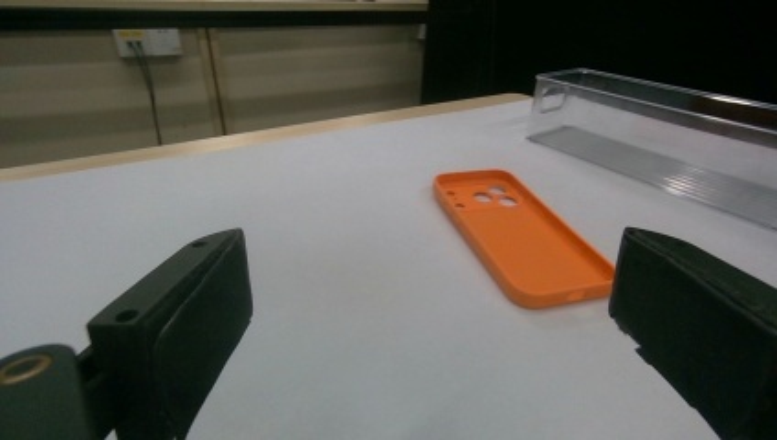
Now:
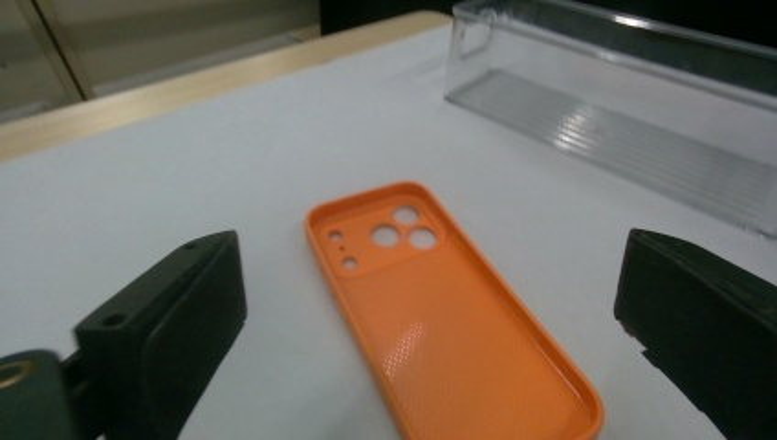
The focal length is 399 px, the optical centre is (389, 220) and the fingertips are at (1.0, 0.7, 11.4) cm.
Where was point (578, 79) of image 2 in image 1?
[634, 133]
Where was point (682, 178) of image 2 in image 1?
[713, 196]
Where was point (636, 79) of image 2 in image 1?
[681, 132]
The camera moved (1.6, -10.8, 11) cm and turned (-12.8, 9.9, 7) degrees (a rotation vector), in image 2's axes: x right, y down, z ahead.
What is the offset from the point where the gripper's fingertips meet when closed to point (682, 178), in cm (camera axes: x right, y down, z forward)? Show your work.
Match in image 1: (713, 196)
Lens distortion: small
With the camera's turn undone = (713, 196) rotated by (12.8, -9.9, -7) degrees = (614, 78)
Disparity in y = 78 − 178 = -100 px
Pixels from centre = 78 − 220 = -142 px
Depth = (focal length × move down − pixels from centre × move ahead) ÷ disparity = (399 × (-10.8) − (-142) × 11) ÷ (-100) = (-4309.2 − (-1562)) ÷ (-100) = -2747.2 ÷ (-100) = 27.5 cm
Right of the camera ≈ 20.4 cm
Down from the camera ≈ -2.9 cm
From the fingertips = (right, down, depth) − fingertips = (20.4, -2.9, 27.5) − (1.0, 0.7, 11.4) = (19.4, -3.6, 16.1) cm
Is that point where the fingertips would close? no
